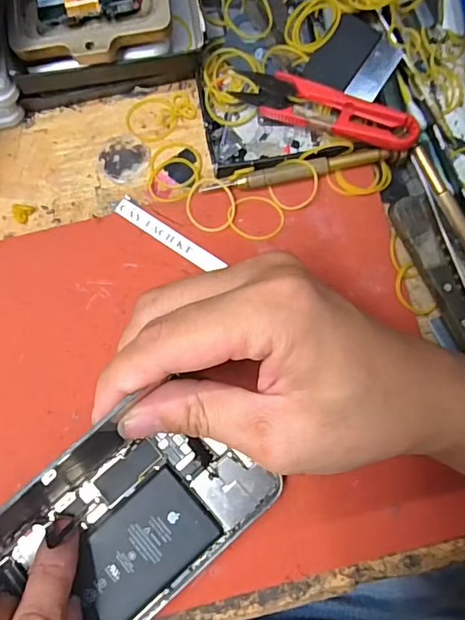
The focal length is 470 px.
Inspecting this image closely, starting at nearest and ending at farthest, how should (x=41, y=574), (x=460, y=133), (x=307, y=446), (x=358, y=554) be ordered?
(x=307, y=446) → (x=41, y=574) → (x=358, y=554) → (x=460, y=133)

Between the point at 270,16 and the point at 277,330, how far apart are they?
0.20m

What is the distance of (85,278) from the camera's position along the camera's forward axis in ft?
0.83

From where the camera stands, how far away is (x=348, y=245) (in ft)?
0.84

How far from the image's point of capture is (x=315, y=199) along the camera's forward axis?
10.16 inches

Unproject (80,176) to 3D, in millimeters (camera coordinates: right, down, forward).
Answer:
(-85, -74, 265)

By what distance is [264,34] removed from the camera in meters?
0.27

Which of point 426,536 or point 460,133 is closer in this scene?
point 426,536

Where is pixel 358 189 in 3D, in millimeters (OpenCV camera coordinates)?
(68, -65, 256)

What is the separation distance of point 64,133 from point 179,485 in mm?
202

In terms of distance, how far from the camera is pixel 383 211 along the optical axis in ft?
0.84

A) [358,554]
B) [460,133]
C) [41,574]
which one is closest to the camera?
[41,574]

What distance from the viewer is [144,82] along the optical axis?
266mm

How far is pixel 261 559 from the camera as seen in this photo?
23.2 cm

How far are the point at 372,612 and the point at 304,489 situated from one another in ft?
0.70

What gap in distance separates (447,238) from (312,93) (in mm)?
106

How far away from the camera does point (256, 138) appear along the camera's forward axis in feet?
0.87

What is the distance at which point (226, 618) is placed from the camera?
0.23m

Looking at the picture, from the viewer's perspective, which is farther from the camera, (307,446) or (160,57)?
(160,57)

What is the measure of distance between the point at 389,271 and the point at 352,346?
0.10 metres

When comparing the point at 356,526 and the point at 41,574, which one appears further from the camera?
the point at 356,526

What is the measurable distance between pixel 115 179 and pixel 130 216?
0.03 m

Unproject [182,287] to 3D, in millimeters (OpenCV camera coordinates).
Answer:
(-19, -9, 181)
